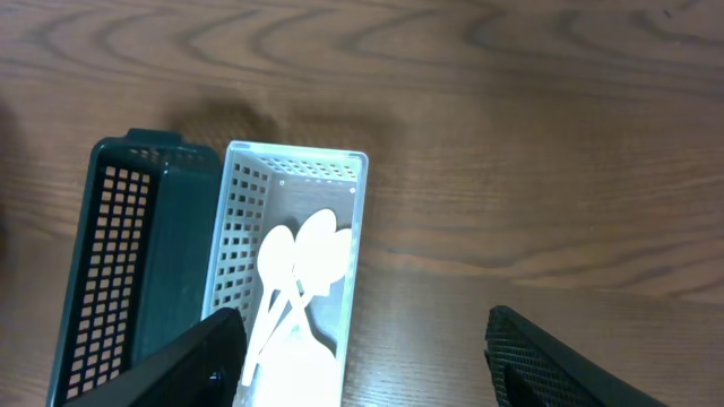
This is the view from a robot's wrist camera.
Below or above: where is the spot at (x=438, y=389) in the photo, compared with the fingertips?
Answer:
Below.
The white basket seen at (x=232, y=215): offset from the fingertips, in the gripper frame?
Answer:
Left by 11.5cm; down by 7.7cm; forward by 22.4cm.
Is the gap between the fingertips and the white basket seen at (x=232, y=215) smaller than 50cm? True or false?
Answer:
True.
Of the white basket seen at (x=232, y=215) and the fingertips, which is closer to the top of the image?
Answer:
The white basket seen at (x=232, y=215).
